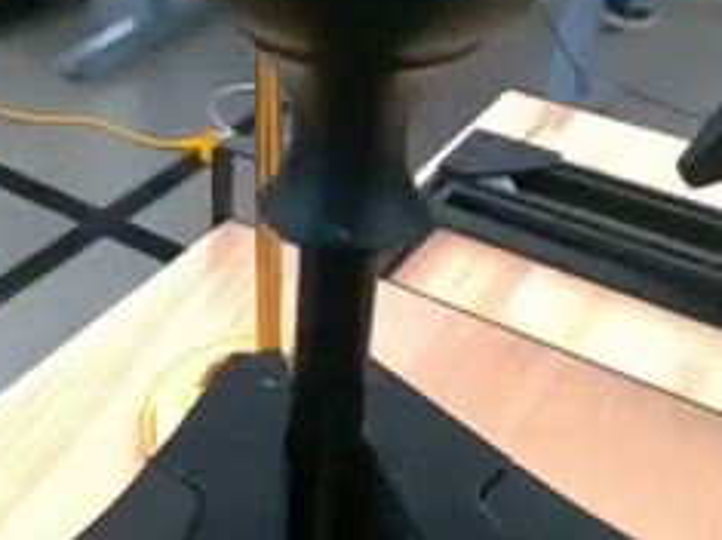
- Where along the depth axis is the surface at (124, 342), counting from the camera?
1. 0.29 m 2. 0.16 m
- 1.
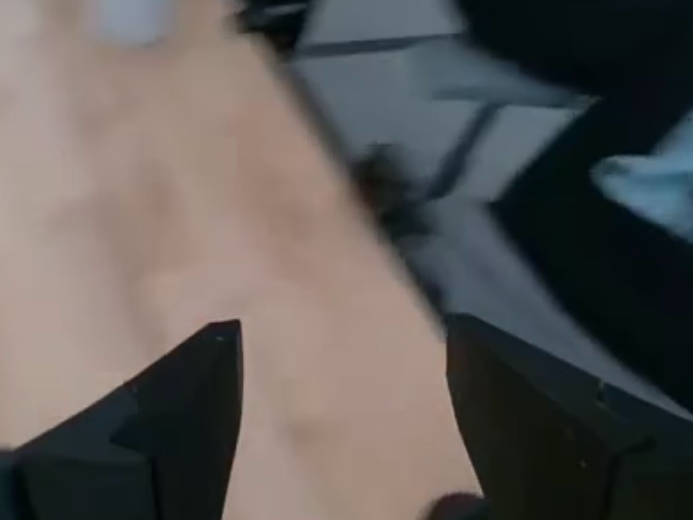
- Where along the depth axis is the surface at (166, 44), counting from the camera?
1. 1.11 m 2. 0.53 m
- 2.
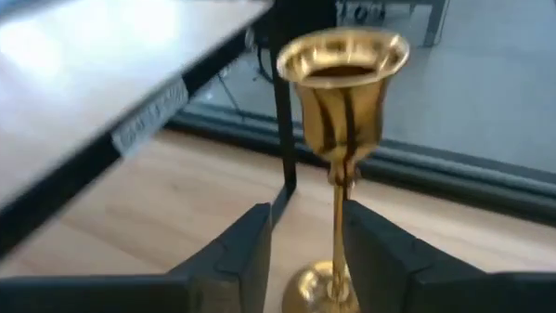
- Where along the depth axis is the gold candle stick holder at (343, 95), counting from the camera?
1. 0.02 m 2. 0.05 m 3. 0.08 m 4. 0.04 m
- 3.
